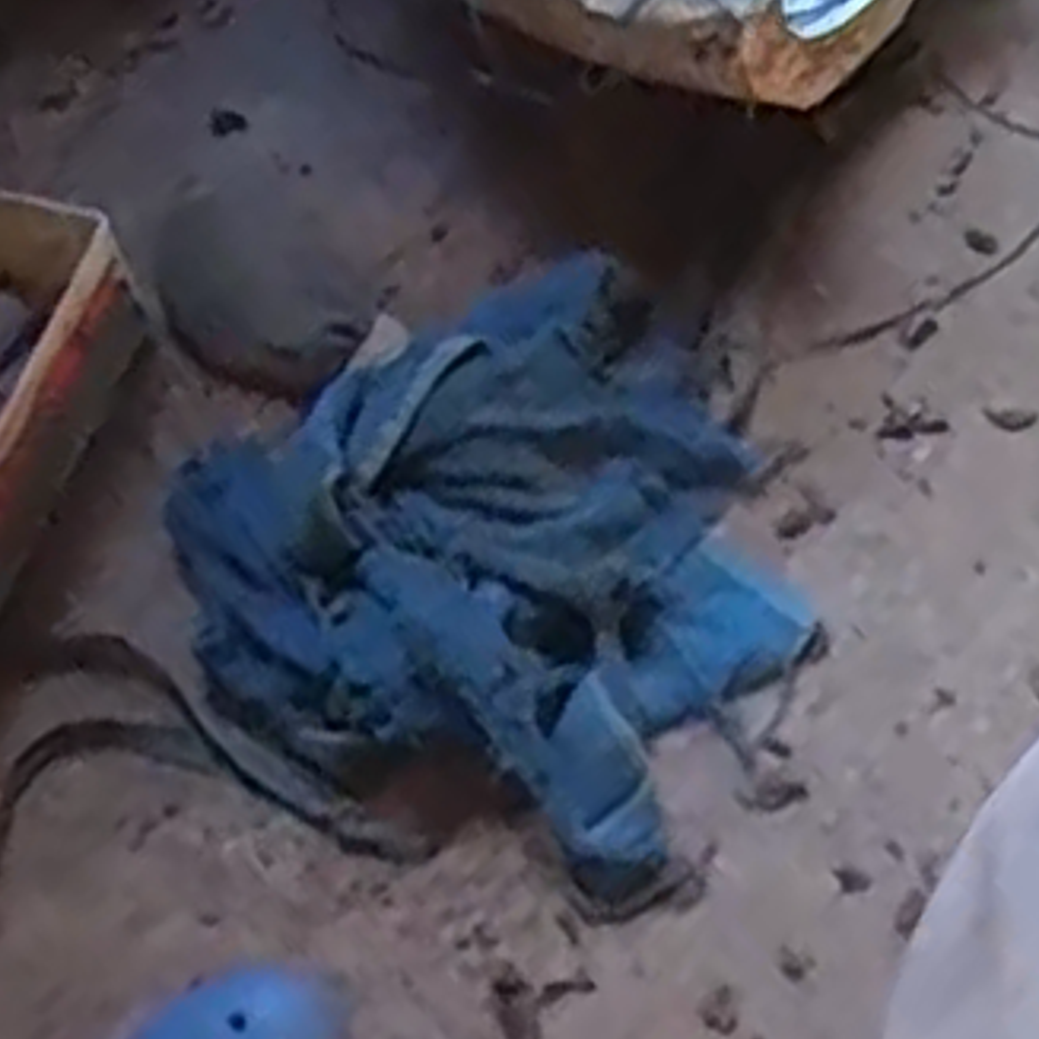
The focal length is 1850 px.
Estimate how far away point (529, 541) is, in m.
0.809
